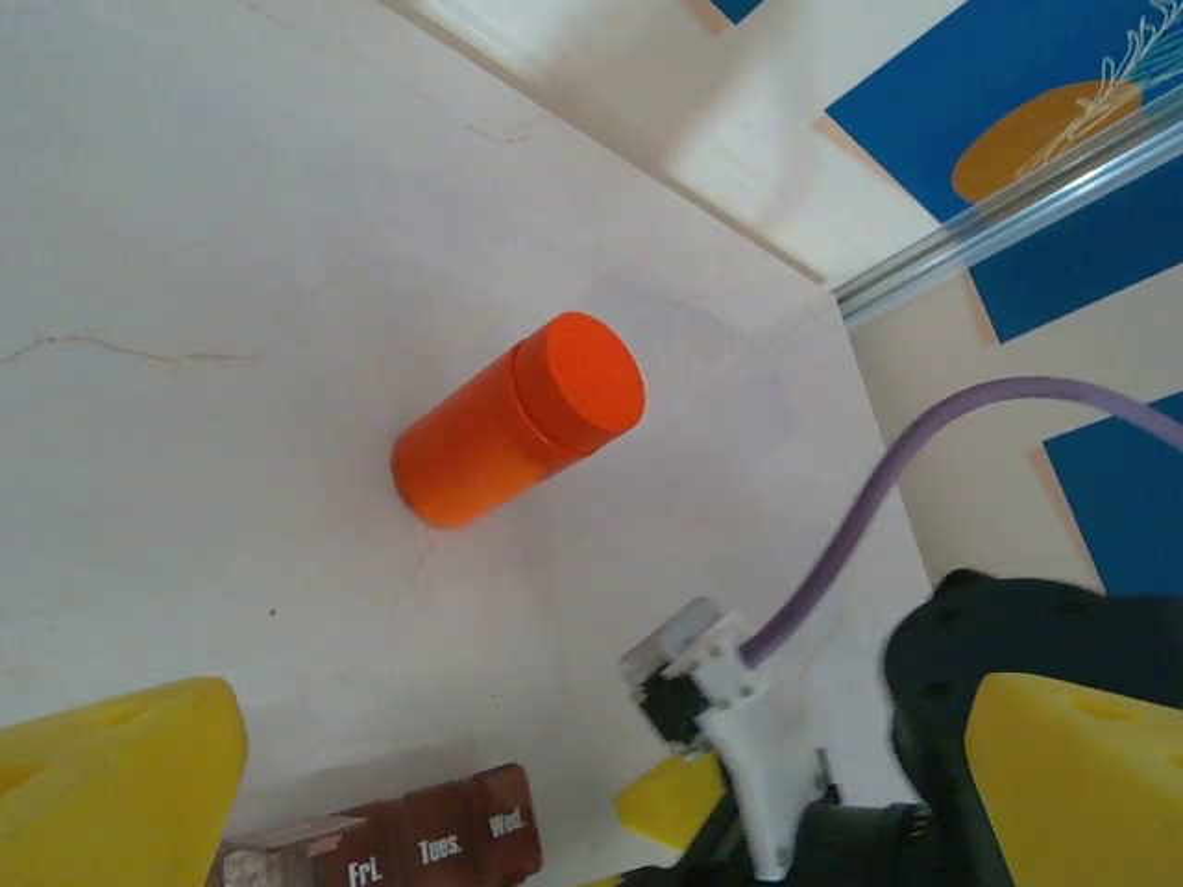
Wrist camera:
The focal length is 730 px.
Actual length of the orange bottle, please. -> About 11.8 centimeters
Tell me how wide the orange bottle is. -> About 4.9 centimeters
